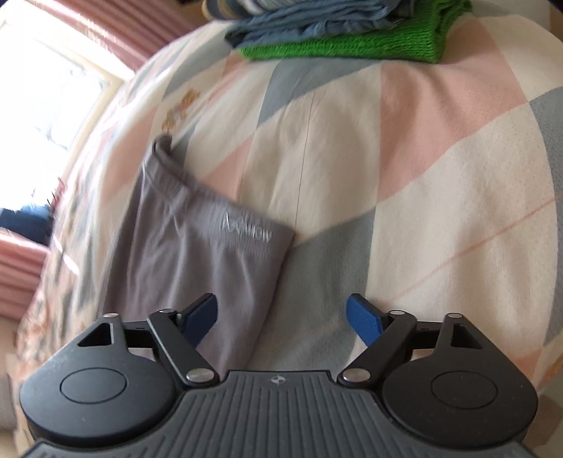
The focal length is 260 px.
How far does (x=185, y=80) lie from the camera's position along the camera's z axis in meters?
0.38

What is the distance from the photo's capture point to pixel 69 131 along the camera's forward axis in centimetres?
168.5

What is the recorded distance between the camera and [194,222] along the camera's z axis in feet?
0.76

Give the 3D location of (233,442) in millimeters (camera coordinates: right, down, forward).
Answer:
(-9, 37, 38)

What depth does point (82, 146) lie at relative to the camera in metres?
1.77

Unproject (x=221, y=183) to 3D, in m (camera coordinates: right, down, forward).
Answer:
(-0.056, -0.054, 0.244)

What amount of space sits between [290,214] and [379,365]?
0.462 feet

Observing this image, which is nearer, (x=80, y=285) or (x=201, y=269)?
(x=201, y=269)

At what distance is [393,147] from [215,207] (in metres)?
0.15

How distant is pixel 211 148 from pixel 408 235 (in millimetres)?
225

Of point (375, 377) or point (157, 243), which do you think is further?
point (157, 243)

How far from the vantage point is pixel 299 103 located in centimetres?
21.7

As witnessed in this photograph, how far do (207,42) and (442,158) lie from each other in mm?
492

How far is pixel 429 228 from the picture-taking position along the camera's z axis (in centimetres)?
13.2

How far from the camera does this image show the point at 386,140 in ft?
0.55

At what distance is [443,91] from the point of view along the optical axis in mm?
147

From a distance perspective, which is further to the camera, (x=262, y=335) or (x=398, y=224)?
(x=262, y=335)

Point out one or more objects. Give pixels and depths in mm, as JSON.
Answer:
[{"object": "bedspread", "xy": [422, 158], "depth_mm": 147}, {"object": "green knit", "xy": [352, 45], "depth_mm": 194}]
